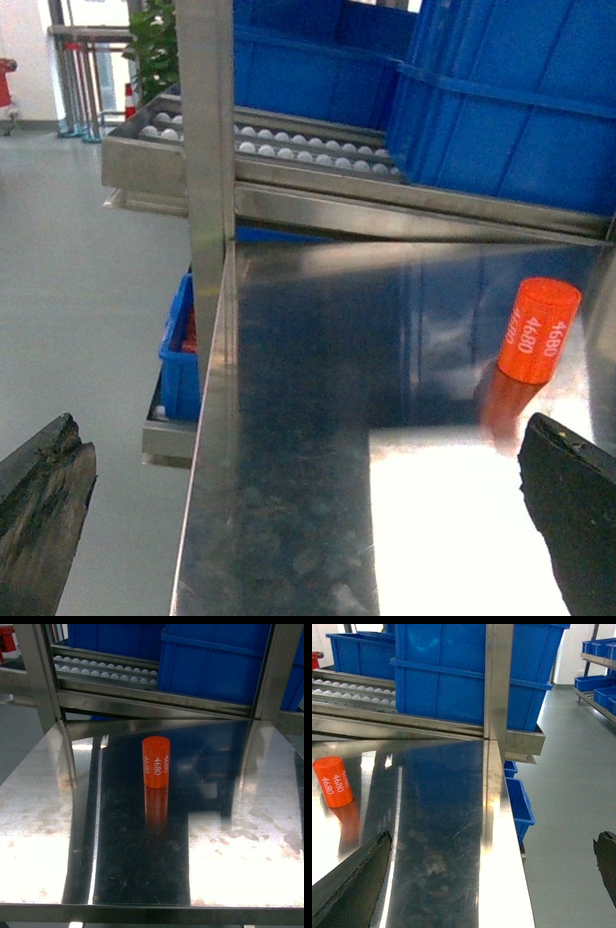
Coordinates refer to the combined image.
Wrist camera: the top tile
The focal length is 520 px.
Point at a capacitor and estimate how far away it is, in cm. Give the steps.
Position in the image: (538, 328)
Opposite edges: (520, 381), (555, 279)
Apparent size = sqrt((555 - 520)^2 + (381 - 279)^2) = 108 px
True size ≈ 9.4 cm
Distance from the camera = focal length * true size / apparent size = 520 * 9.4 / 108 = 45.3 cm
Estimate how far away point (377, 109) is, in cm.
120.4
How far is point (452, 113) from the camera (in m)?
0.754
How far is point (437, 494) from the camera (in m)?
0.356
